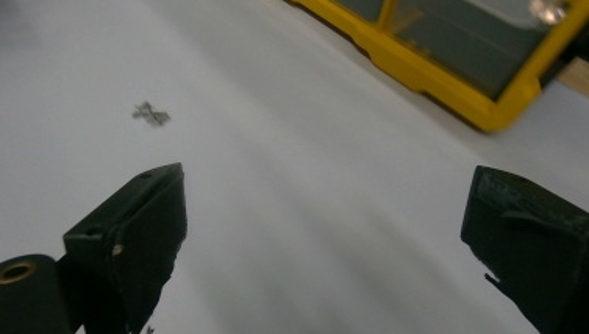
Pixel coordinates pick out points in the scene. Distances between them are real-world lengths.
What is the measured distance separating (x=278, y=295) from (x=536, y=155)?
0.232 m

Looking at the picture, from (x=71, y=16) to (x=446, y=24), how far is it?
0.353 metres

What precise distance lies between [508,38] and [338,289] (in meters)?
0.207

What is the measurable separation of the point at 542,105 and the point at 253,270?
0.291m

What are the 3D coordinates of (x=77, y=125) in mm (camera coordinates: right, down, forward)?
(-168, -32, 258)

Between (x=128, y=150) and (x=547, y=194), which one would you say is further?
(x=128, y=150)

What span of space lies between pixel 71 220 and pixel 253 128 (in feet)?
0.459

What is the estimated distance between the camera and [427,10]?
0.271m

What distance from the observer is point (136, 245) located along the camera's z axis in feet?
0.228

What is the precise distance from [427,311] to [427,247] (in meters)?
0.041

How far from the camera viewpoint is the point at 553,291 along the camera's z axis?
0.067 metres

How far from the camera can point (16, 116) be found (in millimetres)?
259

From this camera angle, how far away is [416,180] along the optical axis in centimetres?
25.1

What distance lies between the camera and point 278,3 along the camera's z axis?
0.372 metres

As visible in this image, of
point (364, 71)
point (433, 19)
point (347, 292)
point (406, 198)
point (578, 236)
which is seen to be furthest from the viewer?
point (364, 71)

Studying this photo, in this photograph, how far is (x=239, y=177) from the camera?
243mm

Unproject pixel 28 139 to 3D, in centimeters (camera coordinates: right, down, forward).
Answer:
(-19.8, -2.0, 24.7)

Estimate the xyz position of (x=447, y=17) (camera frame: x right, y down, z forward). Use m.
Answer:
(0.118, -0.115, 0.263)

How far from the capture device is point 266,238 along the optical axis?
0.715 ft

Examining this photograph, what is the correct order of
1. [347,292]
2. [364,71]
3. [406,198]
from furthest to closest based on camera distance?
[364,71]
[406,198]
[347,292]

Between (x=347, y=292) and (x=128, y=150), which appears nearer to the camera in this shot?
(x=347, y=292)

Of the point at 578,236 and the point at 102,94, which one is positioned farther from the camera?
the point at 102,94

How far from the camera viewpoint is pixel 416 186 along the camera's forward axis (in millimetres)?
248
